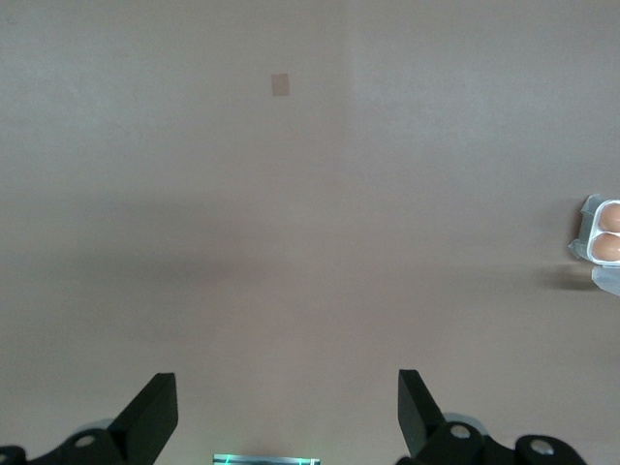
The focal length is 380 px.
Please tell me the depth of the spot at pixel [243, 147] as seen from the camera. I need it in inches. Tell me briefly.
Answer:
Somewhere near 21.8 inches.
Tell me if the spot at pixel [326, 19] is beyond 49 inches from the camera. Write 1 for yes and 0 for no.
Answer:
0
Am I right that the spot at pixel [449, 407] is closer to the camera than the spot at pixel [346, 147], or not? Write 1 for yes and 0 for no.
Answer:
0
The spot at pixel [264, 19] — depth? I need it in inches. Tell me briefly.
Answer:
20.3 inches or so.
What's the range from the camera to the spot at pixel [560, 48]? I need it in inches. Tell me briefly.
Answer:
Approximately 20.8 inches.
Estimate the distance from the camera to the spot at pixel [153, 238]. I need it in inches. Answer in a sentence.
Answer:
I'd say 23.0 inches.
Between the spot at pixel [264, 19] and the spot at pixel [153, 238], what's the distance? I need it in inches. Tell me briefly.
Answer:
Close to 14.2 inches.
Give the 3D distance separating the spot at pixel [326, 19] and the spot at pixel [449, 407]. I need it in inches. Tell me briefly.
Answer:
Just about 26.0 inches.
